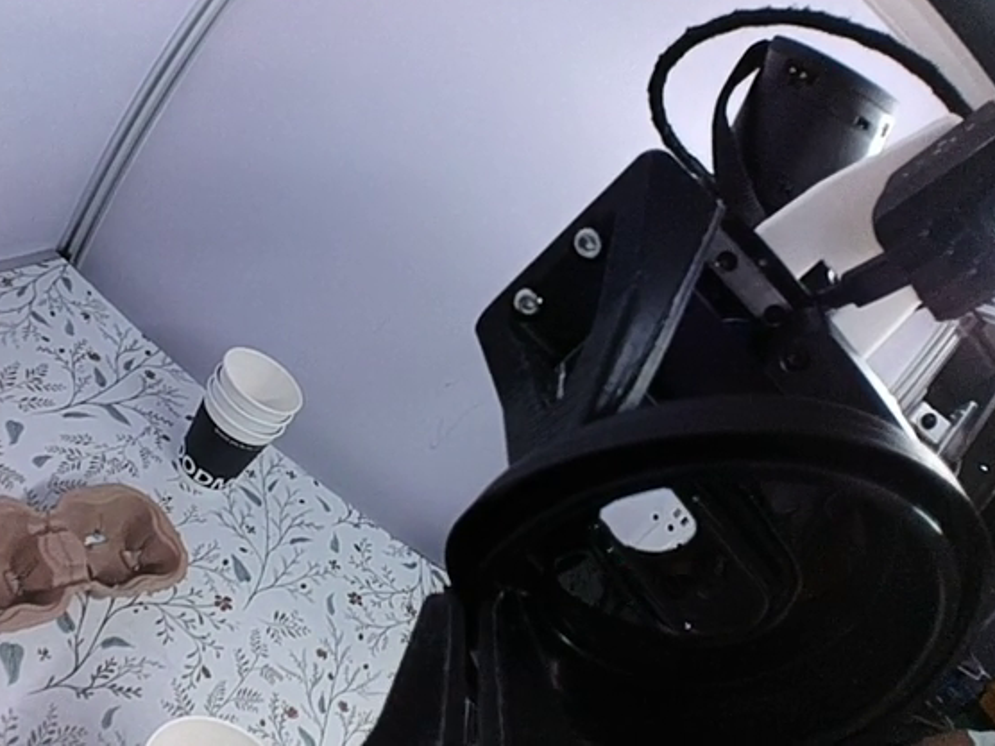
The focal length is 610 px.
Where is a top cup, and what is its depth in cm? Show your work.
Pixel: (256, 383)
Edges: (222, 361), (296, 411)
Size in the image = sqrt((296 - 222)^2 + (411 - 361)^2) = 89 px
Actual size ≈ 8.5 cm
Distance = focal length * actual size / size in the image = 610 * 8.5 / 89 = 58.3 cm
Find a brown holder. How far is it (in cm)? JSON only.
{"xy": [11, 562], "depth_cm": 34.0}
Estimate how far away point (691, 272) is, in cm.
11.3
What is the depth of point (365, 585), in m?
0.621
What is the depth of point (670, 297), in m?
0.107
